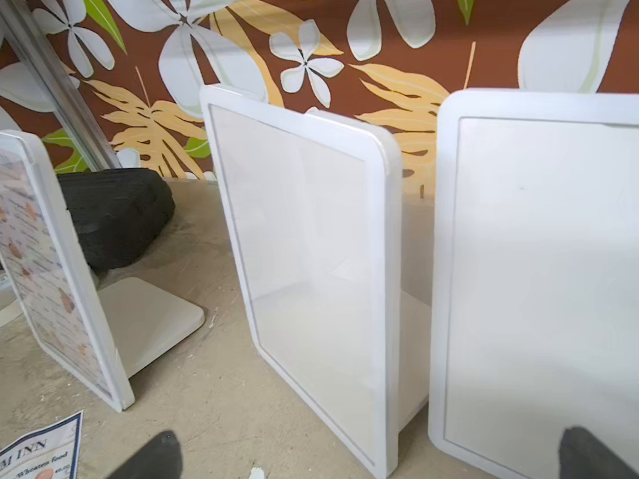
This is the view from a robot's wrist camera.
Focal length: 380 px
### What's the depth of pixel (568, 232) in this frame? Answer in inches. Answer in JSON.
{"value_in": 6.1}

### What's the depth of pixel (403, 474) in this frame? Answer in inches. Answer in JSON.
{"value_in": 10.1}

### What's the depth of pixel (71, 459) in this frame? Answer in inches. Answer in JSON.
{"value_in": 13.3}

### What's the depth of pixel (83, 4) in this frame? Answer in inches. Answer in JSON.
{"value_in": 23.4}

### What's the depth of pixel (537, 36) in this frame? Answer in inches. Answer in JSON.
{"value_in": 13.3}

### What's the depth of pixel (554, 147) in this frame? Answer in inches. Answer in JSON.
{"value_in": 5.7}

